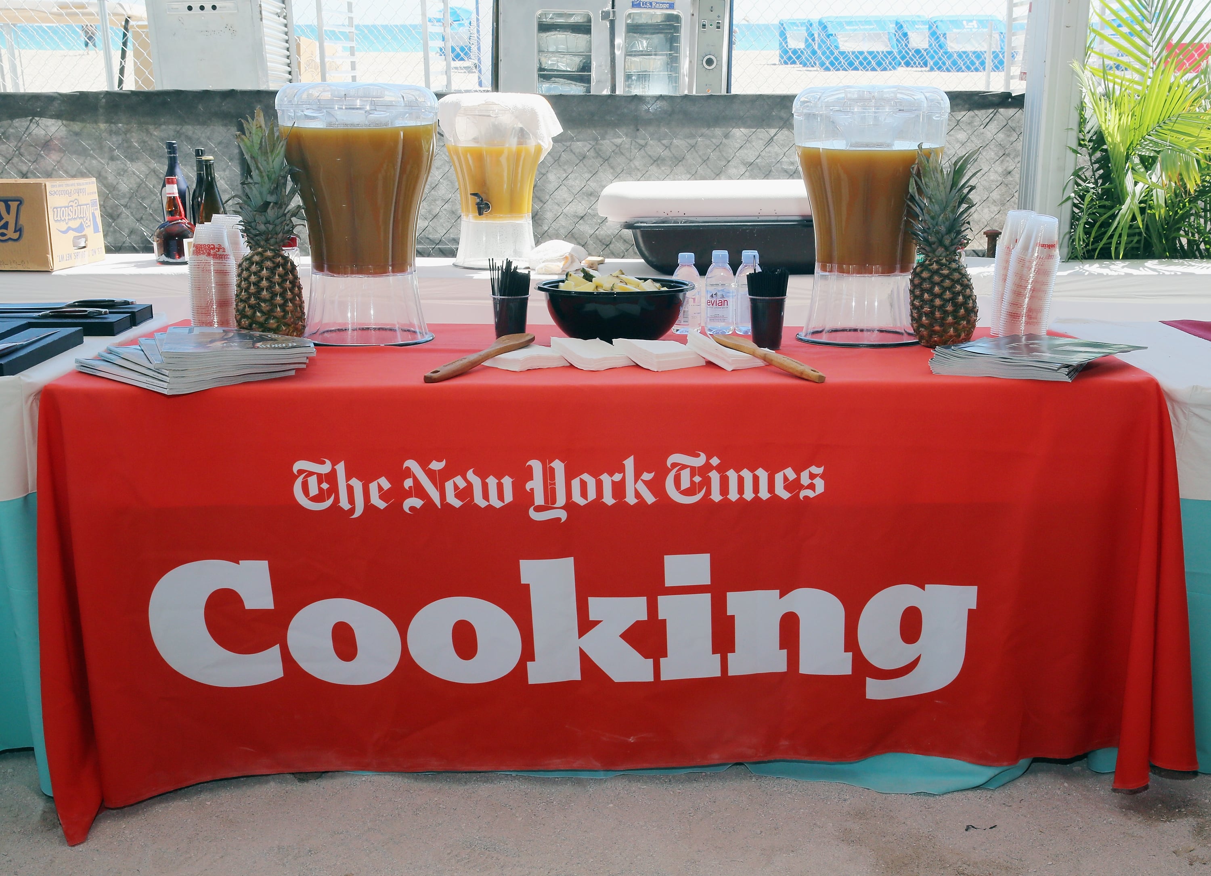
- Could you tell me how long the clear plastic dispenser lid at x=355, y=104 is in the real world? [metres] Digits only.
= 0.30
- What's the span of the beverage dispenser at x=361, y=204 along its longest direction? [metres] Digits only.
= 0.49
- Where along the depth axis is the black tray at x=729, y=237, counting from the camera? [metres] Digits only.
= 3.02
